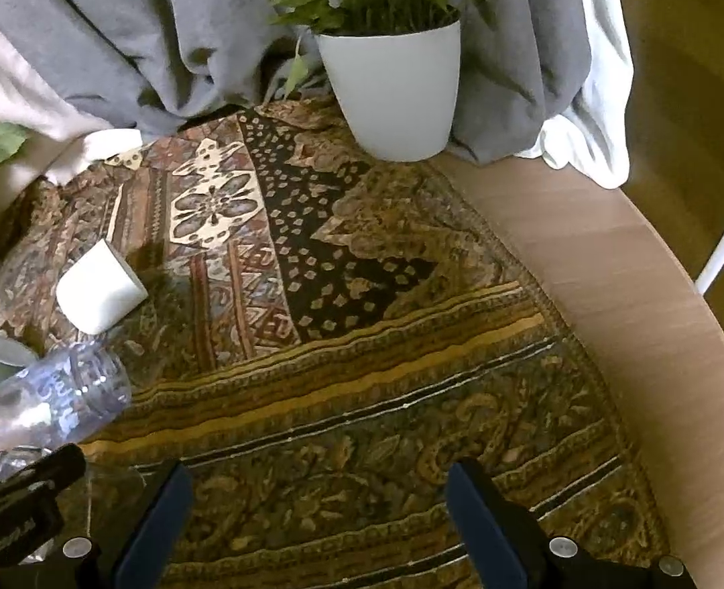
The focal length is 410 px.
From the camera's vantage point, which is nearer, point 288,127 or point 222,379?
point 222,379

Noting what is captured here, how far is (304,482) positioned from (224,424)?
0.069 m

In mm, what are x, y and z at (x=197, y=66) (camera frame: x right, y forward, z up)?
(-188, 420, 285)

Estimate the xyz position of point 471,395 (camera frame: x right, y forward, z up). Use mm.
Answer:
(71, 251, -62)

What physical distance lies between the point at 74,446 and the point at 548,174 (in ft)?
1.550

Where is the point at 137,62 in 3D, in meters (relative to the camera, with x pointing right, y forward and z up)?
(-0.260, 0.394, 0.298)

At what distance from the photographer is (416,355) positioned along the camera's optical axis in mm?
276

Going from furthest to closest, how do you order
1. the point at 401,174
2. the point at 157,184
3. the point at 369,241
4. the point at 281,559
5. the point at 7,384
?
the point at 157,184 > the point at 401,174 > the point at 369,241 > the point at 7,384 > the point at 281,559

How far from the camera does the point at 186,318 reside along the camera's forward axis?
31.6 cm

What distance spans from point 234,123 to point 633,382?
1.771 feet

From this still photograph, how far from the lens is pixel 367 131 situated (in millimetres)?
409

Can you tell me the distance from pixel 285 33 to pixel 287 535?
502mm

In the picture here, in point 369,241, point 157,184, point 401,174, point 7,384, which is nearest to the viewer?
point 7,384

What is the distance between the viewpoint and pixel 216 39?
36.3 centimetres

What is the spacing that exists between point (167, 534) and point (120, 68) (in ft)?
1.681

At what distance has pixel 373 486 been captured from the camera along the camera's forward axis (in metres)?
0.221

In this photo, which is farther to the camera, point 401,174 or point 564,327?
point 401,174

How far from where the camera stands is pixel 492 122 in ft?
1.290

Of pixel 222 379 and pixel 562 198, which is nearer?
pixel 222 379

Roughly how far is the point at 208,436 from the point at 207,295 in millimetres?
130

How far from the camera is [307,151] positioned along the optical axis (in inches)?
17.84

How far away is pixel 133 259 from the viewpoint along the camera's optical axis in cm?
38.0

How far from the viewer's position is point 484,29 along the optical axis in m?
0.326
